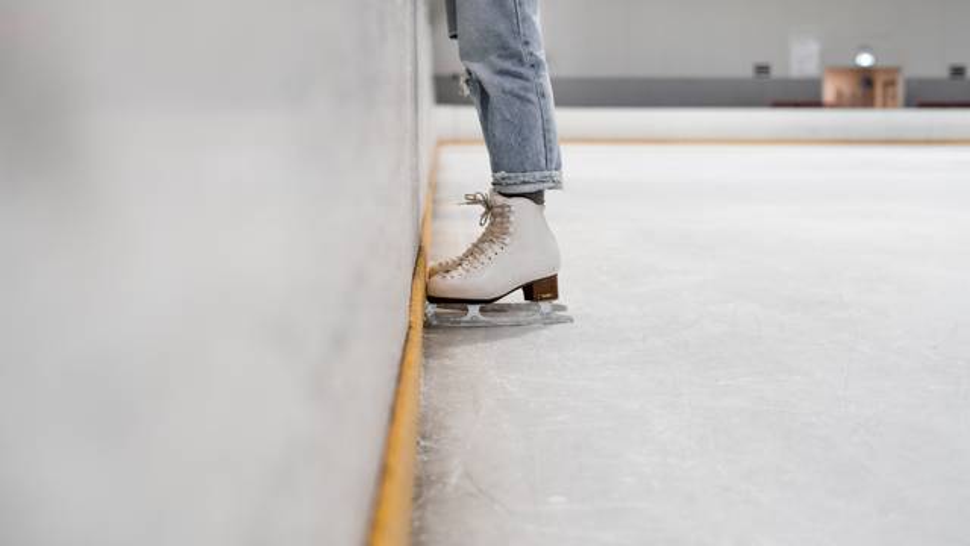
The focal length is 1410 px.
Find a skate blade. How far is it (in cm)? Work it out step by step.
Location: (494, 314)
Edges: (425, 316), (572, 317)
Apparent size = sqrt((572 - 425)^2 + (317 - 316)^2) = 147 px
Physical size ≈ 28.5 cm
Distance = focal length * physical size / apparent size = 1410 * 28.5 / 147 = 273.4 cm
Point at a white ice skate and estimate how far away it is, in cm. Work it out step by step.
Location: (499, 270)
Edges: (450, 325), (544, 208)
Apparent size = sqrt((544 - 450)^2 + (325 - 208)^2) = 150 px
Physical size ≈ 28.7 cm
Distance = focal length * physical size / apparent size = 1410 * 28.7 / 150 = 269.8 cm
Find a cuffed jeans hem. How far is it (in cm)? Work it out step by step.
Location: (526, 182)
Edges: (491, 184), (561, 181)
Apparent size = sqrt((561 - 491)^2 + (184 - 181)^2) = 70 px
Physical size ≈ 13.2 cm
Distance = focal length * physical size / apparent size = 1410 * 13.2 / 70 = 265.9 cm
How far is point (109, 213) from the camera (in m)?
1.16
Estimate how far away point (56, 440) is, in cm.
113.6
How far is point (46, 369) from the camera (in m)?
1.13
